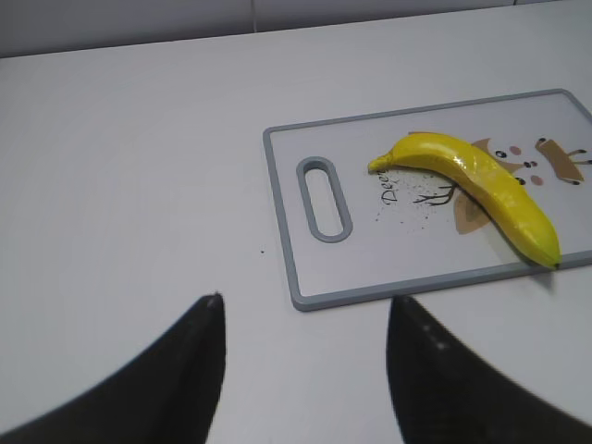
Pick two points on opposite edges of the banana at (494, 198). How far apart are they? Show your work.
Actual size ≈ 16.0 cm
Edge pixels: (396, 144), (554, 231)
Size in pixels = √((554 − 396)² + (231 − 144)²) = 180 px
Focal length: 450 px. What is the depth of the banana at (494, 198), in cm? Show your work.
Distance = focal length × actual size / size in pixels = 450 × 16.0 / 180 = 40.0 cm
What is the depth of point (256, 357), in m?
0.351
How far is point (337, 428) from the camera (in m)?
0.316
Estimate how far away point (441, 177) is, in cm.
45.5
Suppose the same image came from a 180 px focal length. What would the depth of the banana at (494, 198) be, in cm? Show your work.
Distance = focal length × actual size / size in pixels = 180 × 16.0 / 180 = 16.0 cm
